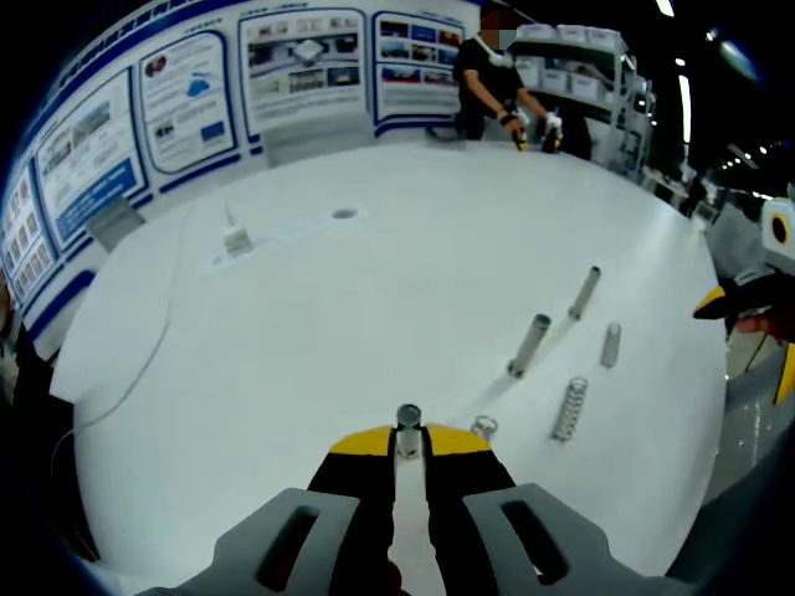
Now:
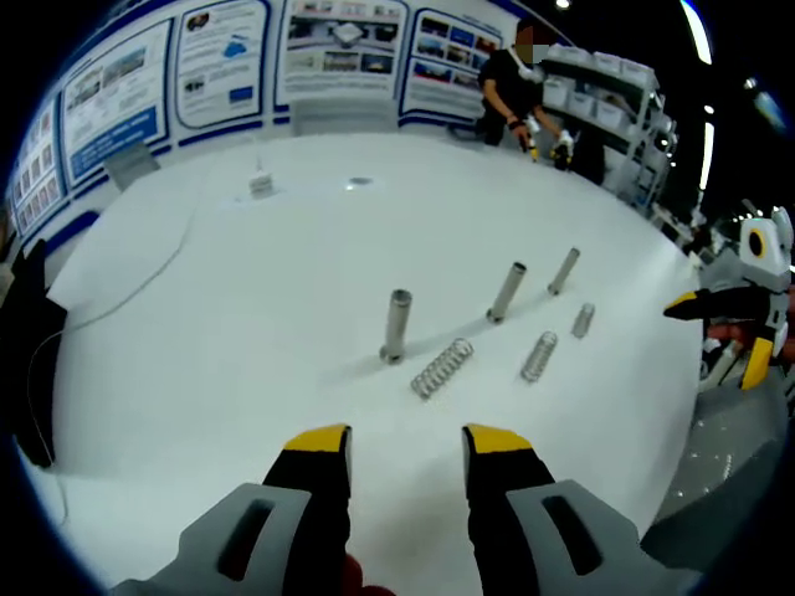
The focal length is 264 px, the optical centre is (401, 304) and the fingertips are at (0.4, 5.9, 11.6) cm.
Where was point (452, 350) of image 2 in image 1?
[476, 429]
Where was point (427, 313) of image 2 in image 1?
[441, 383]
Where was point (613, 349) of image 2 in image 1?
[645, 369]
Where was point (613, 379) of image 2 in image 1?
[648, 405]
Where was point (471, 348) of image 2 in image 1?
[495, 423]
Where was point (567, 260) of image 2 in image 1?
[587, 281]
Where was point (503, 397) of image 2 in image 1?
[534, 465]
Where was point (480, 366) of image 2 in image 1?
[506, 436]
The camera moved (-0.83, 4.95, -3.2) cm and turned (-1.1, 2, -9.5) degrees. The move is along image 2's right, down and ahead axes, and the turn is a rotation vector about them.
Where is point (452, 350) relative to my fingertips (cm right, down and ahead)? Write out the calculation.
Same point in image 1: (476, 429)
Lens distortion: too large to triangulate
Estimated depth ≈ 18.7 cm
Right of the camera ≈ 3.7 cm
Down from the camera ≈ 3.4 cm
From the fingertips = (right, down, depth) - fingertips = (3.7, 3.4, 18.7) - (0.4, 5.9, 11.6) = (3.3, -2.5, 7.1) cm
Would the fingertips close on that exact spot? no
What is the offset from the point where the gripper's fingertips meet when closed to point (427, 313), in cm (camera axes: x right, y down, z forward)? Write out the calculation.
Same point in image 1: (441, 383)
Lens distortion: small
Without the rotation = (441, 383) rotated by (1.1, -2, 9.5) degrees = (418, 382)
Disparity in y = 382 - 313 = 69 px
Pixels from centre = 382 - 304 = 78 px
Depth = (focal length * move down - pixels from centre * move ahead) / disparity = (264 * 4.95 - 78 * (-3.2)) / 69 = (1306.8 - (-249.6)) / 69 = 1556.4 / 69 = 22.6 cm
Right of the camera = (x - centre x) * depth / focal length = (427 - 401) * 22.6 / 264 = 2.2 cm
Down from the camera = (y - centre y) * depth / focal length = (313 - 304) * 22.6 / 264 = 0.8 cm
From the fingertips = (right, down, depth) - fingertips = (2.2, 0.8, 22.6) - (0.4, 5.9, 11.6) = (1.8, -5.1, 11.0) cm
Would the fingertips close on that exact spot? no
